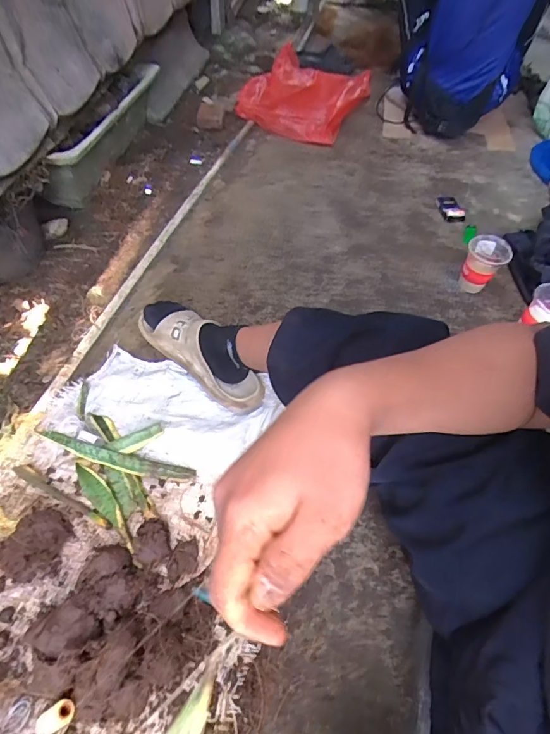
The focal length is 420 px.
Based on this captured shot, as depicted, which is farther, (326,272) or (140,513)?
(326,272)

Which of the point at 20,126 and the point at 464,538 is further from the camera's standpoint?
the point at 20,126

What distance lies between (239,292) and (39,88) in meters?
0.501

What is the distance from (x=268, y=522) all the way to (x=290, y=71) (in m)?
1.395

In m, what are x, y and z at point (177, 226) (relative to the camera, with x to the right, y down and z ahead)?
(-0.247, -0.358, 1.071)

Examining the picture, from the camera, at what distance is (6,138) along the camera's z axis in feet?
2.147

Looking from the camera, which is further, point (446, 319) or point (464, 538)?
point (446, 319)

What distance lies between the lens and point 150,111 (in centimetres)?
119.6

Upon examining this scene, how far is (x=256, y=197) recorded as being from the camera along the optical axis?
3.784 feet

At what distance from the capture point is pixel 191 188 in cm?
115.1

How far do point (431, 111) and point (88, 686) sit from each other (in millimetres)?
1675

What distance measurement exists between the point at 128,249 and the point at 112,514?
625 millimetres

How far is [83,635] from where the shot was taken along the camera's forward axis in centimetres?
52.3

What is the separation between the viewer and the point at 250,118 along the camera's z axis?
1.324 metres

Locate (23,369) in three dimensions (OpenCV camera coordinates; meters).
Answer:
(-0.483, 0.005, 0.808)

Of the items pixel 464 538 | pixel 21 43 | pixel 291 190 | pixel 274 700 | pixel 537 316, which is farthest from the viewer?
pixel 291 190

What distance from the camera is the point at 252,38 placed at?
52.43 inches

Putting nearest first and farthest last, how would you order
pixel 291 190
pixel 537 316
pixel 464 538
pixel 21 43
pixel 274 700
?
pixel 464 538, pixel 274 700, pixel 21 43, pixel 537 316, pixel 291 190

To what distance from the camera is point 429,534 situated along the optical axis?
0.419m

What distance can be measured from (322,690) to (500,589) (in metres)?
0.317

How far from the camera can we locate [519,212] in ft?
4.308

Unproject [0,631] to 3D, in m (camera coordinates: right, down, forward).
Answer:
(-0.368, 0.354, 0.563)

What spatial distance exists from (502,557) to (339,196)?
1.055 meters
